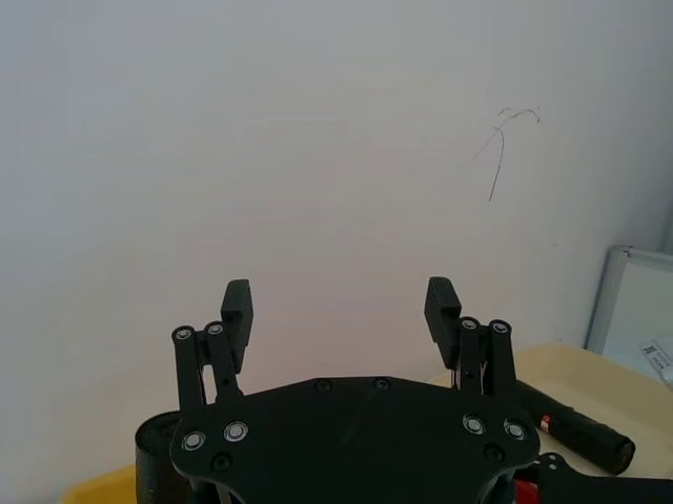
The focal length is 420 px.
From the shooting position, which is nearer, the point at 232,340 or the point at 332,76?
the point at 232,340

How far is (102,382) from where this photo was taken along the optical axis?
0.364m

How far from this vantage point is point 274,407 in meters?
0.113

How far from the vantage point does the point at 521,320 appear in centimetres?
70.9

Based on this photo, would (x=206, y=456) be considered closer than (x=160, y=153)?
Yes

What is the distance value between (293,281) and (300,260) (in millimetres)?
24

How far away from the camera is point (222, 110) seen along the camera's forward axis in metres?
0.372

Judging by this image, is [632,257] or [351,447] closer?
[351,447]

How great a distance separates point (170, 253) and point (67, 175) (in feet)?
0.332

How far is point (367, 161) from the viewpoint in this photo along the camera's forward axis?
46.7 cm

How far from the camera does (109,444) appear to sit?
38.1 cm

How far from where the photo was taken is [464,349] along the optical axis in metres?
0.151

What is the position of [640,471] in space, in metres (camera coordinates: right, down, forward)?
(0.383, 0.274, 0.514)

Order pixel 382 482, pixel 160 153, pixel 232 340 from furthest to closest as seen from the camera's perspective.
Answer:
1. pixel 160 153
2. pixel 232 340
3. pixel 382 482

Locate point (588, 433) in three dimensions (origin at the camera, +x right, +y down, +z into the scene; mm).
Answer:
(311, 221, 504)

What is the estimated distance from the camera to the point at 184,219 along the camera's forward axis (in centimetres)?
37.8

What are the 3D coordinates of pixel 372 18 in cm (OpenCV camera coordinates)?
(3.9, -24.5, 42.6)

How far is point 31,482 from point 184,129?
0.333 meters

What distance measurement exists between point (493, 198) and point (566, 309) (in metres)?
0.327

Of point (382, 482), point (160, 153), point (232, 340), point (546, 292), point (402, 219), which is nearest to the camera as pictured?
point (382, 482)

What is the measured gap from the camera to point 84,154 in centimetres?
32.6

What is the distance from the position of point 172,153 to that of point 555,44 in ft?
1.780

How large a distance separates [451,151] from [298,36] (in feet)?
0.794
